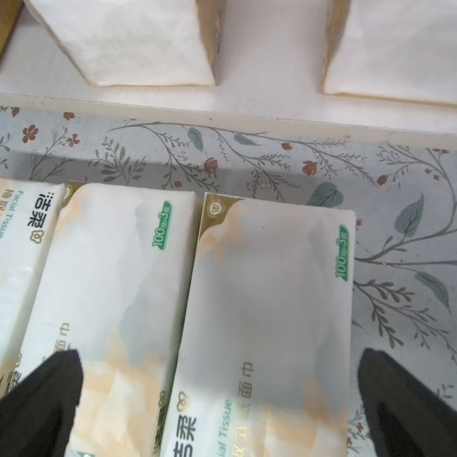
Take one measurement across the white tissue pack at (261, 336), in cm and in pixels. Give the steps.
Real size ~ 8.4 cm
Endpoints: (183, 333), (350, 340)
Apparent size = sqrt((350 - 183)**2 + (340 - 333)**2) = 167 px
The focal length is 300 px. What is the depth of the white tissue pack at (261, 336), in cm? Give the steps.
Depth = focal length * real size / apparent size = 300 * 8.4 / 167 = 15.1 cm
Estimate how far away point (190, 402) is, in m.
0.146
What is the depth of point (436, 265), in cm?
20.4
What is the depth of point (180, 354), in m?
0.155
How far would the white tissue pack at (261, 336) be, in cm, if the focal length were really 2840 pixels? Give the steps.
Depth = focal length * real size / apparent size = 2840 * 8.4 / 167 = 142.9 cm
